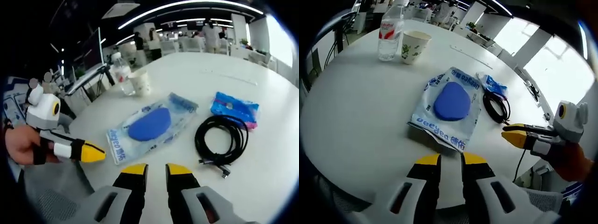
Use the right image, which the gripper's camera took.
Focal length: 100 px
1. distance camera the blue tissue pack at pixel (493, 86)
34.0 centimetres
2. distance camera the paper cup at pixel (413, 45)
17.4 centimetres
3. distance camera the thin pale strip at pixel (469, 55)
47.3 centimetres
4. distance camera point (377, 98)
14.0 centimetres
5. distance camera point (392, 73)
18.3 centimetres
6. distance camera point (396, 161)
11.0 centimetres
